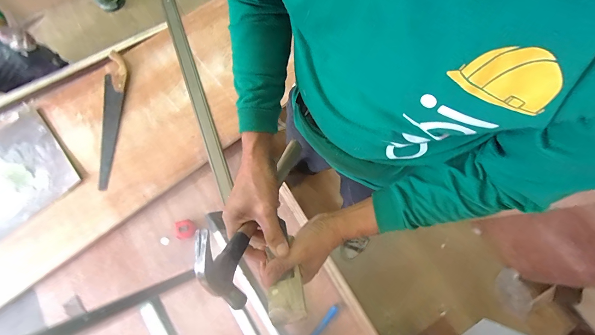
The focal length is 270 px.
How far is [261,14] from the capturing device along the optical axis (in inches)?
14.50

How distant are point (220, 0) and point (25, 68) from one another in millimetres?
890

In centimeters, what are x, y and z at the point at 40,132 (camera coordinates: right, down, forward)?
(-103.0, -14.0, 108.2)

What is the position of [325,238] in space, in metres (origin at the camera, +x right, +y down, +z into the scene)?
(0.041, 0.103, 0.393)

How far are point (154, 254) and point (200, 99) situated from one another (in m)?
0.62

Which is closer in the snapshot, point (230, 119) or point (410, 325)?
point (230, 119)

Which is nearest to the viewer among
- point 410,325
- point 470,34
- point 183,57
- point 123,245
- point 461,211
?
point 470,34

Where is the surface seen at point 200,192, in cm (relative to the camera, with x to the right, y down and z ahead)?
(-37.6, 9.8, 104.8)

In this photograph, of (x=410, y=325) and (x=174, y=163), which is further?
(x=410, y=325)

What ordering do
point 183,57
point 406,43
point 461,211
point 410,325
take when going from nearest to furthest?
point 406,43 → point 461,211 → point 183,57 → point 410,325

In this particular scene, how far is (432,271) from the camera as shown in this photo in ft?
4.37

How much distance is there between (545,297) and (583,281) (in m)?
0.24

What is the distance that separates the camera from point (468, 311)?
4.193ft

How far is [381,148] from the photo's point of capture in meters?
0.36

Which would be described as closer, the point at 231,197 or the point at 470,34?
the point at 470,34

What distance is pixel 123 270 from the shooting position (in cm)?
97.5

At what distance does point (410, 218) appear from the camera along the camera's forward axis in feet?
1.24

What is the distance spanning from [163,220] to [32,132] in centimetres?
65.4

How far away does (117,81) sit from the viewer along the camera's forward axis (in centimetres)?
110.2

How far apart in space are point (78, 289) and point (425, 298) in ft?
4.72

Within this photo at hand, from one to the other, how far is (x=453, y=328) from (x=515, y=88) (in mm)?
1457

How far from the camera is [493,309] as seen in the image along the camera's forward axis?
1.26 metres

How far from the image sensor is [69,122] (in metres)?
1.04
